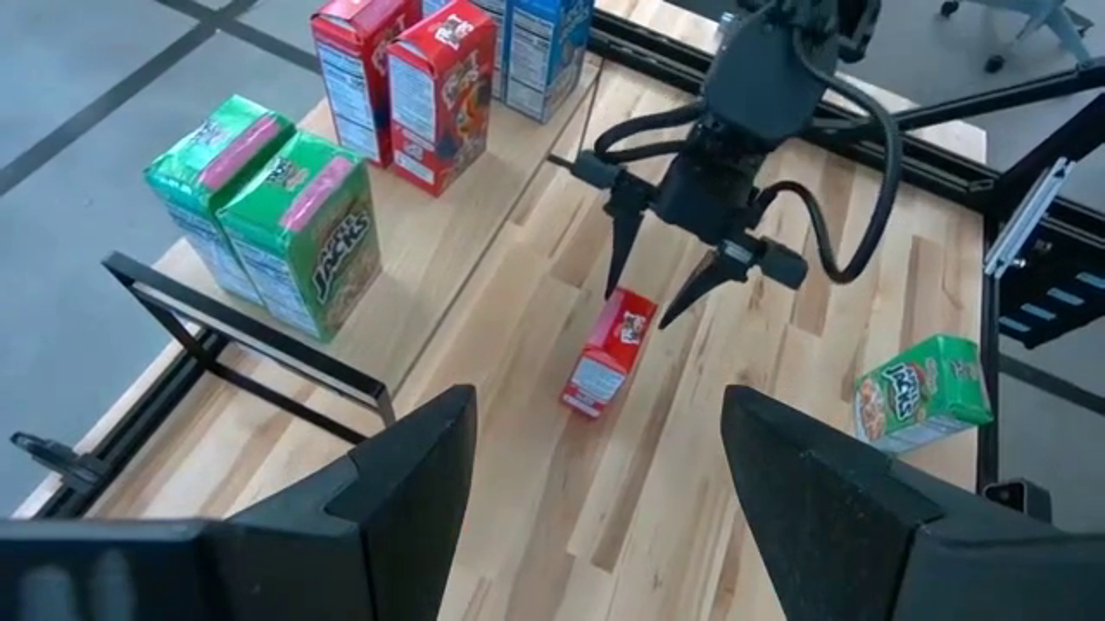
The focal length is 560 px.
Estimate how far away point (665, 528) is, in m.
0.500
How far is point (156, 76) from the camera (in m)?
1.751
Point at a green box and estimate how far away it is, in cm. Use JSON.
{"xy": [922, 402], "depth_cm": 49.2}
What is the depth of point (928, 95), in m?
2.283
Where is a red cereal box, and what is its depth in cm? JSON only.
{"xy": [358, 28], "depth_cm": 35.7}
